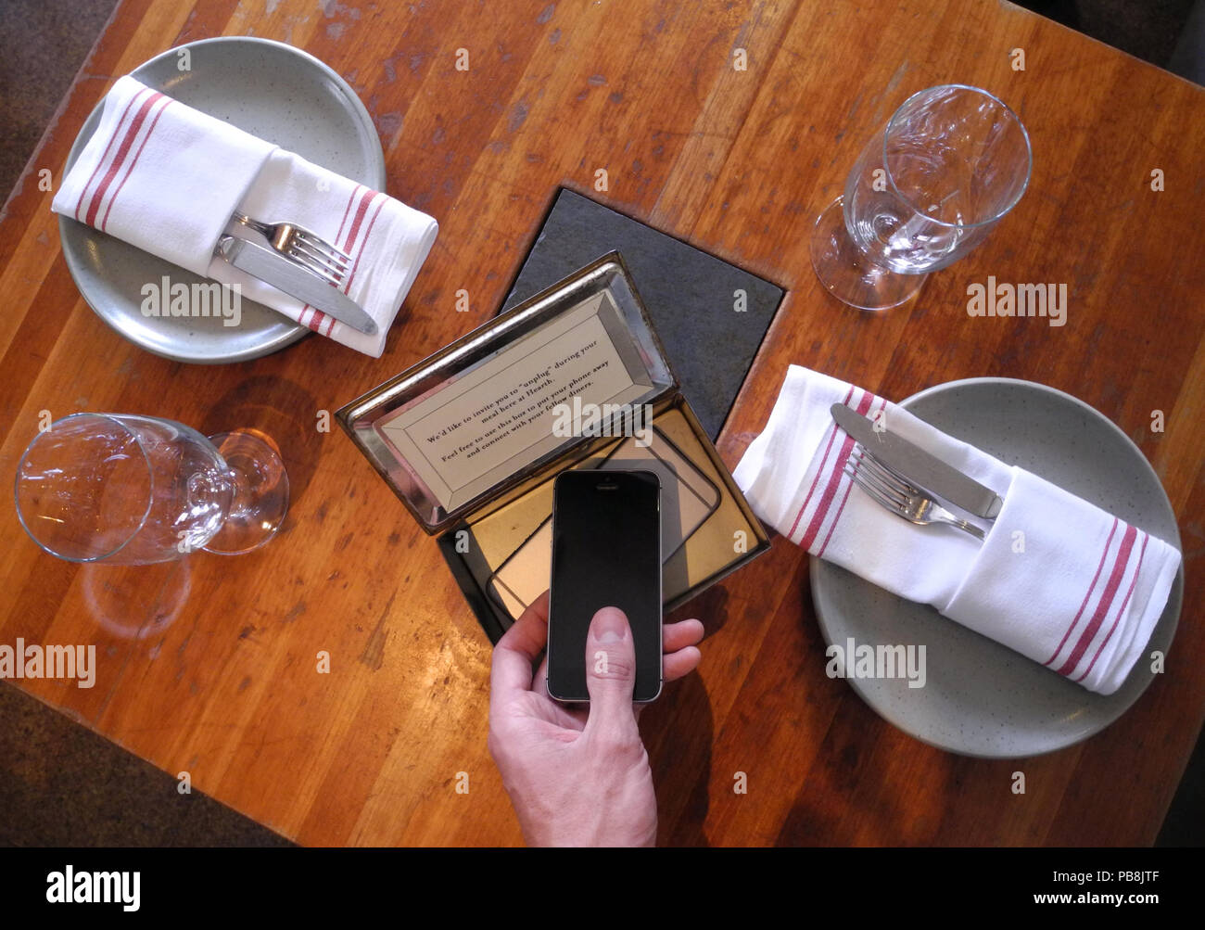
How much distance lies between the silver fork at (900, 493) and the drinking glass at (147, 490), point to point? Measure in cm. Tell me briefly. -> Estimated: 46.3 centimetres.
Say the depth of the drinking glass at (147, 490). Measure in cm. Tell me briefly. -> Around 60.4 centimetres.
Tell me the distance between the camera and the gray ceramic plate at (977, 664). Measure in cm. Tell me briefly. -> Roughly 60.8 centimetres from the viewpoint.
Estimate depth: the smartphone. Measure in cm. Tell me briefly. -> 56.8 centimetres from the camera.
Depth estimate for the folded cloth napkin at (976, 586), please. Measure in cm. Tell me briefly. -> Roughly 57.8 centimetres.
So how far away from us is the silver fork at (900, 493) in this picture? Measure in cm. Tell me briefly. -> About 59.0 centimetres.
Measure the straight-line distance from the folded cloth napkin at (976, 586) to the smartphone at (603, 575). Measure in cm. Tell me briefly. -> Around 22.2 centimetres.
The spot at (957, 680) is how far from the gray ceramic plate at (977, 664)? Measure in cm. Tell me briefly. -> Around 1.6 centimetres, point to point.
